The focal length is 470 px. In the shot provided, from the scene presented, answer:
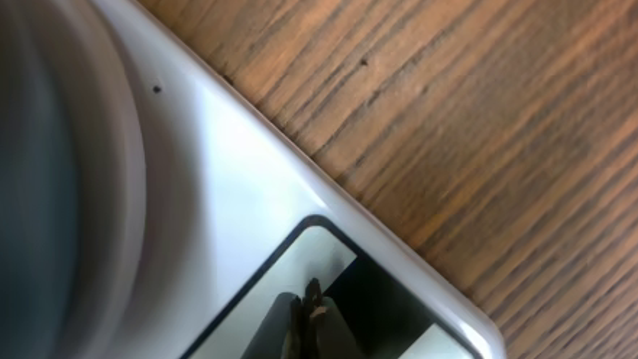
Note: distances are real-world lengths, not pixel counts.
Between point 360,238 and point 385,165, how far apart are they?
0.087 feet

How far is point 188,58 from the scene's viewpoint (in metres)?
0.119

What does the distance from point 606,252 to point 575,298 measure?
0.047 feet

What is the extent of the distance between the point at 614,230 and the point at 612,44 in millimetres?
47

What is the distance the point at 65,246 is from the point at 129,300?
3.4 centimetres

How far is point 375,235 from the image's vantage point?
113 millimetres

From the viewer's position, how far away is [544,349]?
0.410 feet

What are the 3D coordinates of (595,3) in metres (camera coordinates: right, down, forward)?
(0.070, -0.045, 0.118)

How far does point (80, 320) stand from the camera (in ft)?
0.354

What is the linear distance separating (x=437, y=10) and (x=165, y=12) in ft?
0.266

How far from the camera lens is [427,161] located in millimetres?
128

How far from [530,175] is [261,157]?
70mm

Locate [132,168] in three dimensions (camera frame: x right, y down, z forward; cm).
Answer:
(-4.4, -0.3, 11.1)

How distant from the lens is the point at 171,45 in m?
0.119

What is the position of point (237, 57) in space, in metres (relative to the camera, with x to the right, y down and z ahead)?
(-0.024, -0.036, 0.137)

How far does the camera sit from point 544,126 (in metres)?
0.122

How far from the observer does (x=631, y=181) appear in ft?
0.389

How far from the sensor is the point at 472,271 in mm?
128
